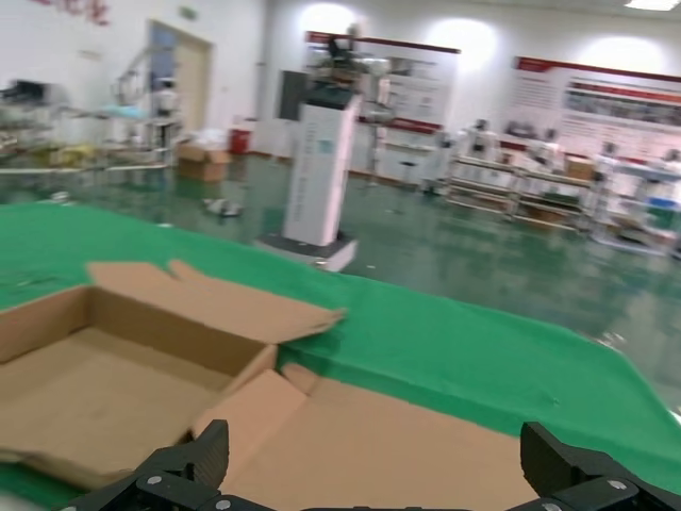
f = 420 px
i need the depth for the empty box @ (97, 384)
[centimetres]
Approx. 40.6 centimetres.
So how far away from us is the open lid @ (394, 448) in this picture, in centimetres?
Approx. 39.2 centimetres.
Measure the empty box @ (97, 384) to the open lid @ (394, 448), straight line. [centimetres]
Approx. 29.6 centimetres.
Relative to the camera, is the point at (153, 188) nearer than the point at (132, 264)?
No.
